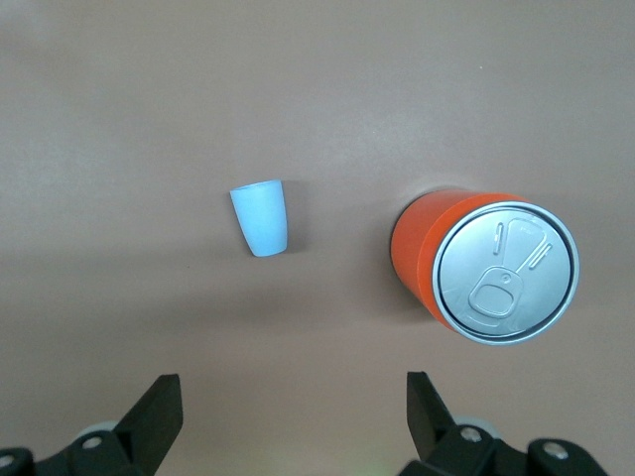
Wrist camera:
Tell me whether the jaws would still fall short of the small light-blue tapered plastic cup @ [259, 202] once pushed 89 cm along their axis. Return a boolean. false
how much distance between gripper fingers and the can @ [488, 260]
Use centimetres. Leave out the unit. 32.9
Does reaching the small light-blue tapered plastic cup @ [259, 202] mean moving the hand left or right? left
